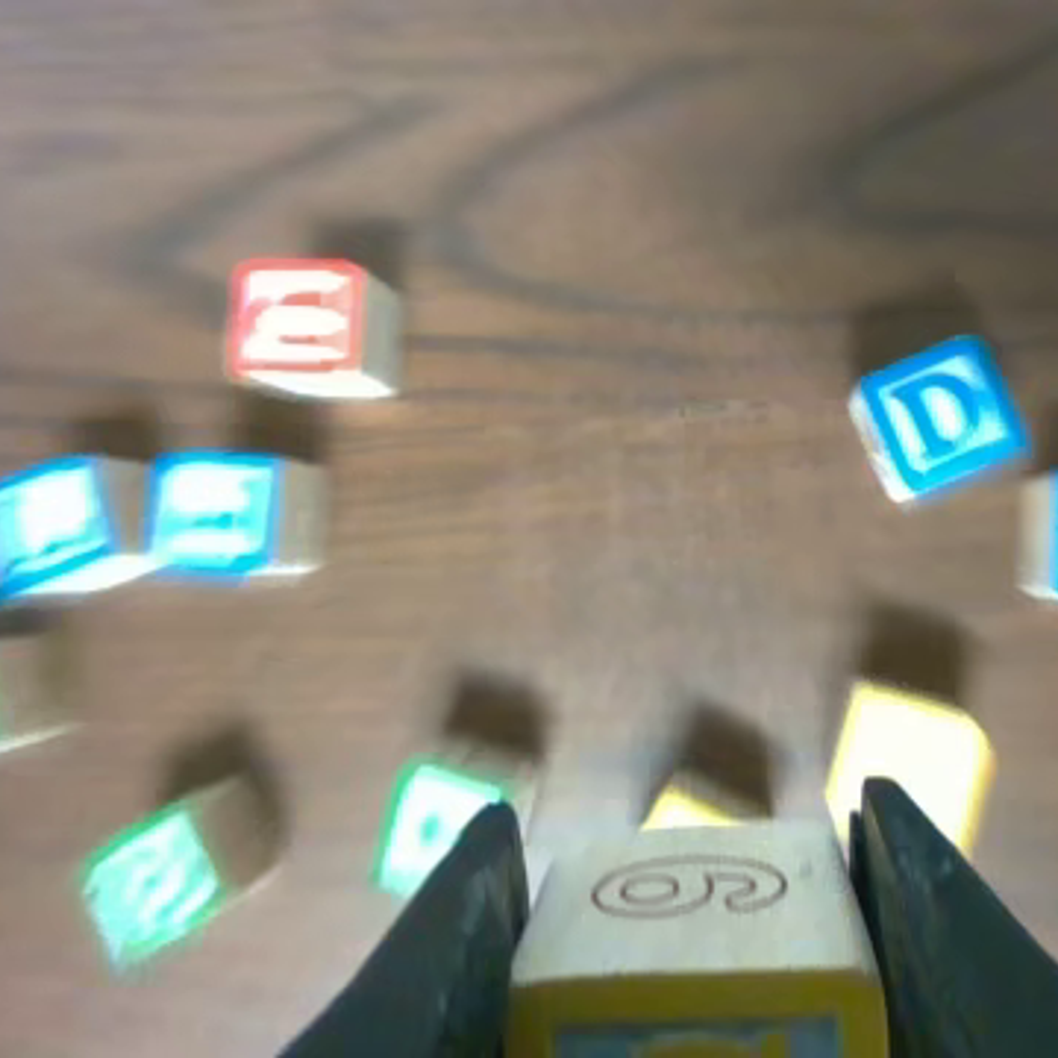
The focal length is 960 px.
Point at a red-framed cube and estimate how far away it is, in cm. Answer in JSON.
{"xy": [315, 348], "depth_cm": 24.7}
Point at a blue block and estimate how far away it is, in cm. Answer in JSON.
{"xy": [930, 409], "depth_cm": 22.6}
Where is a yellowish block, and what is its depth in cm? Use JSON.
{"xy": [695, 953], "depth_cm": 7.3}
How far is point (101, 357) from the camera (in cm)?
28.7
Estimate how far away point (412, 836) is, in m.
0.24
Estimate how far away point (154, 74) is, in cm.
29.0
